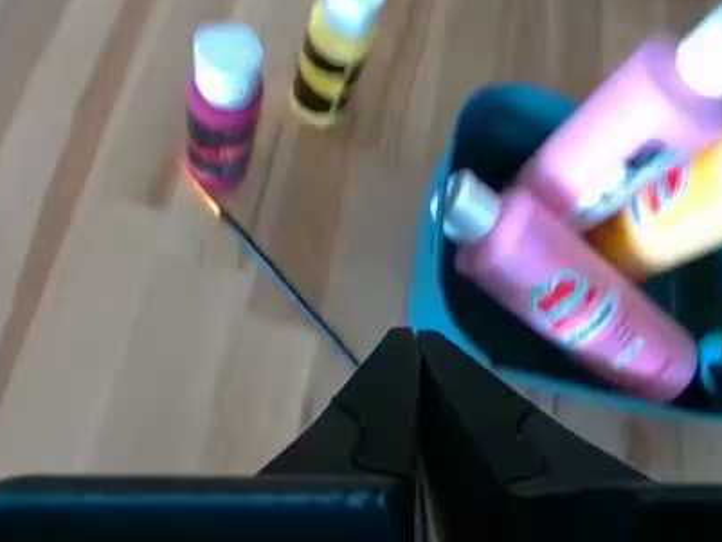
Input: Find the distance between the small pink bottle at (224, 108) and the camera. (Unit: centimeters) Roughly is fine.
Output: The camera sees the small pink bottle at (224, 108) at a depth of 25 cm.
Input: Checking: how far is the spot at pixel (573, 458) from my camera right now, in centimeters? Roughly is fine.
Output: Seen from the camera, the spot at pixel (573, 458) lies at a depth of 6 cm.
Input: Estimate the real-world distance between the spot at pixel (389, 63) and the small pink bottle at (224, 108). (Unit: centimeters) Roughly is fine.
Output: From the spot at pixel (389, 63) to the small pink bottle at (224, 108) it is 16 cm.
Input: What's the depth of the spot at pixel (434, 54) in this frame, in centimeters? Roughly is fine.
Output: The distance between the lens and the spot at pixel (434, 54) is 38 cm.
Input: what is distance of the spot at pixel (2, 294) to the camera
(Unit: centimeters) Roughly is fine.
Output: The distance from the camera to the spot at pixel (2, 294) is 27 cm.
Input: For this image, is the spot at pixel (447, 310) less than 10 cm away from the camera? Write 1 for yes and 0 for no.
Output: 0
